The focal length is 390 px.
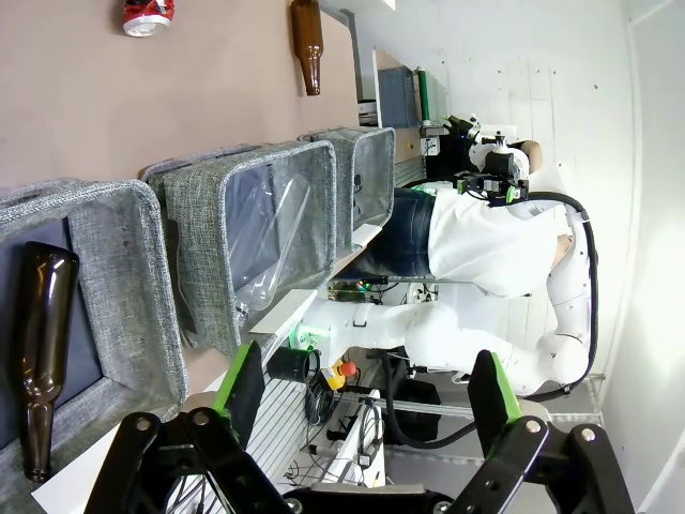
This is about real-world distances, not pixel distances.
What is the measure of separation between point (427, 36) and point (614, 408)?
4.030m

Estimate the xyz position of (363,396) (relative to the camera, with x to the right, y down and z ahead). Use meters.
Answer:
(0.071, 0.450, 1.253)

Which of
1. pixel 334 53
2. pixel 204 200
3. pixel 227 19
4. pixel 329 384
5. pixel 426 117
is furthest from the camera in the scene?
pixel 426 117

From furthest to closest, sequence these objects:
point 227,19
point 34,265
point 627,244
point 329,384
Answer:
1. point 627,244
2. point 329,384
3. point 227,19
4. point 34,265

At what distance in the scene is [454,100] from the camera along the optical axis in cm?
317.6

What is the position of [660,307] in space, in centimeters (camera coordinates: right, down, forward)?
(255.1, 36.2, 234.6)

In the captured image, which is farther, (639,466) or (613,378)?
(613,378)

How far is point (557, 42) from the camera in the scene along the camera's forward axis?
8.539ft

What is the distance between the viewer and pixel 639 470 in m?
2.246

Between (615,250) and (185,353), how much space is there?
3.730 m

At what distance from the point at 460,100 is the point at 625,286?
7.725 feet

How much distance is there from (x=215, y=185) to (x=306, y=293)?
27.8cm

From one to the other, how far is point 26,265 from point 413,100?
1796 mm

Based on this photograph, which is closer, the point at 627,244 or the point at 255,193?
the point at 255,193

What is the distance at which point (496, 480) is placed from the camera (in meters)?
0.075

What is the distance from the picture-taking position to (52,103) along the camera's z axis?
25.8 cm

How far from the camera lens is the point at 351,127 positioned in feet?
2.849

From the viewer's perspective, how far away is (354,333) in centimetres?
94.1

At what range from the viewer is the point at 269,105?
58.9 centimetres

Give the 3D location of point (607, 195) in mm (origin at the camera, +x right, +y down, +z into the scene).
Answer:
(2369, -601, 2873)

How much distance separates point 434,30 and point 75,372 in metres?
3.655

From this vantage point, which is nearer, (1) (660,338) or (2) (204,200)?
(2) (204,200)

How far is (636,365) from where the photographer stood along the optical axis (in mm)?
2700
